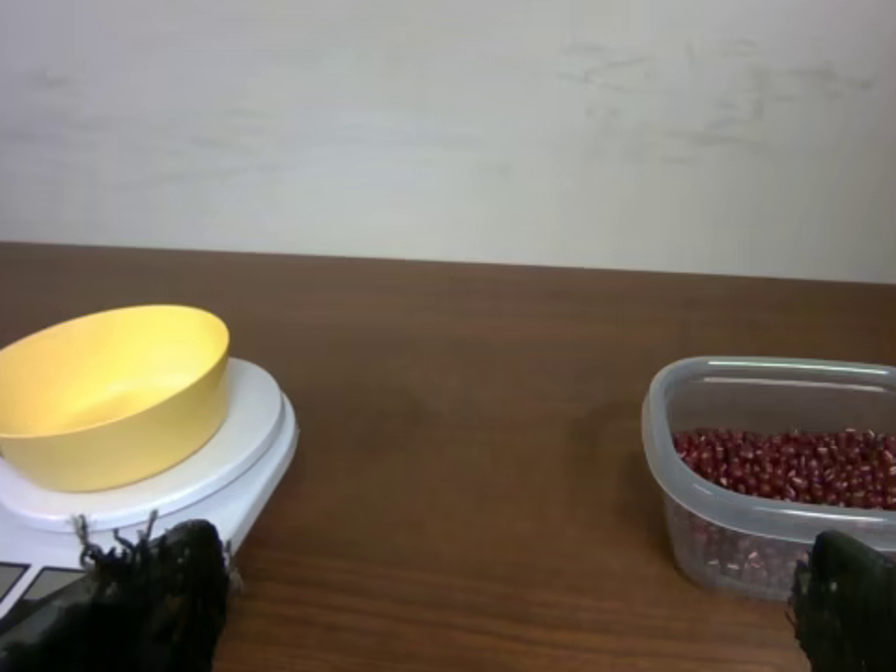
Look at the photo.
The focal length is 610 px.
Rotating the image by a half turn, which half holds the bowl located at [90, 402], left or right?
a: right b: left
a: right

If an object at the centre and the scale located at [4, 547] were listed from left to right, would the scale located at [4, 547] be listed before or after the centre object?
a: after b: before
b: before

